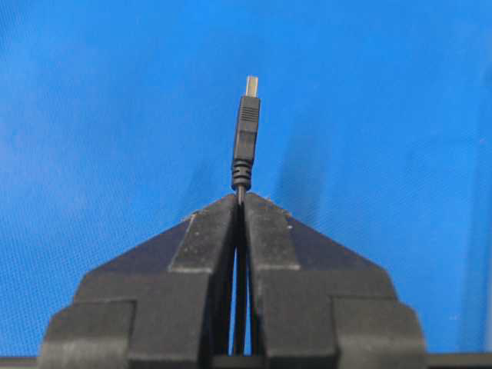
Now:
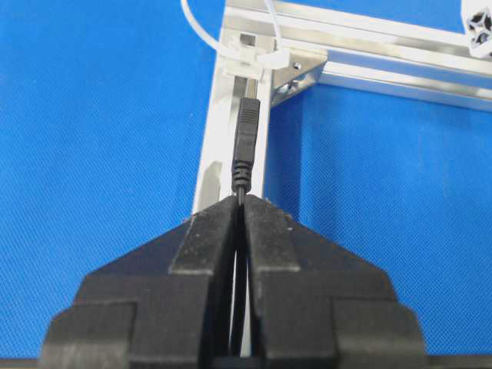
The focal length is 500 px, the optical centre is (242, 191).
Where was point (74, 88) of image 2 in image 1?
[375, 70]
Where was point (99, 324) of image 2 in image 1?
on the gripper
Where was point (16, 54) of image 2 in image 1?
[310, 29]
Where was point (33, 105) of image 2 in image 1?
[333, 84]
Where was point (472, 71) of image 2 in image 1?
out of view
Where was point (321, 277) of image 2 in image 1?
on the gripper
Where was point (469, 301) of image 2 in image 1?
out of view
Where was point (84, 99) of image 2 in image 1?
[388, 83]
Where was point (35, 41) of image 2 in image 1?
[329, 18]
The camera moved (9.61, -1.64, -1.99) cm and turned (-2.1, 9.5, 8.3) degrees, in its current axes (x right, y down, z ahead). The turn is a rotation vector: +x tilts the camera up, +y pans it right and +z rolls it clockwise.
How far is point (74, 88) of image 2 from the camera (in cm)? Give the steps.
Same point in image 1: (375, 70)
Lens distortion: small
With the camera's turn undone = (375, 70) rotated by (2.1, -9.5, -8.3) degrees = (271, 42)
Shift in x = 271 - 74 = 197 px
Pixels from centre = 271 - 242 = 29 px
Depth = (focal length * move right - pixels from centre * move ahead) / shift = (500 * 9.61 - 29 * (-1.99)) / 197 = (4805 - (-57.71)) / 197 = 4862.71 / 197 = 24.7 cm
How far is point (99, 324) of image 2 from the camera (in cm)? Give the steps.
Same point in image 1: it moves with the camera, so can't triangulate
Estimated depth ~ 6.9 cm
